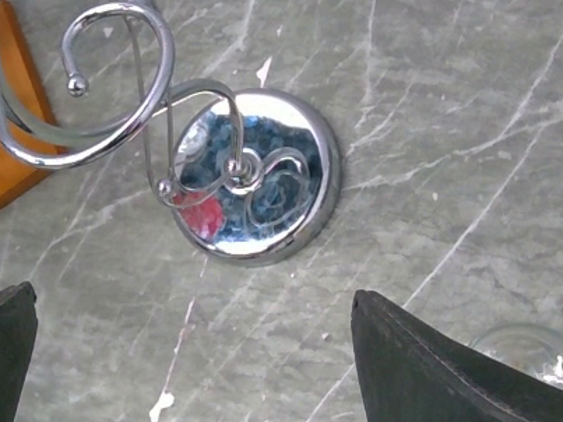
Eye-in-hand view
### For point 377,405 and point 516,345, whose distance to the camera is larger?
Point 516,345

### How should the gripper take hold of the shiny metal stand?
Gently, without bending its thin wires.

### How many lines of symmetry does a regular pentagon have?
A regular pentagon has five lines of symmetry.

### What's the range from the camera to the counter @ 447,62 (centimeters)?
Roughly 47.6 centimetres

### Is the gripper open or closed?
It is open.

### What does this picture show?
A shiny metal stand with a round base and curled wire arms sits on a grey, marble-patterned surface, with dark gripper fingers at the bottom of the view.

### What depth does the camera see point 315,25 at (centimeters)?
Roughly 51.7 centimetres

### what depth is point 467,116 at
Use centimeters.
Roughly 46.3 centimetres

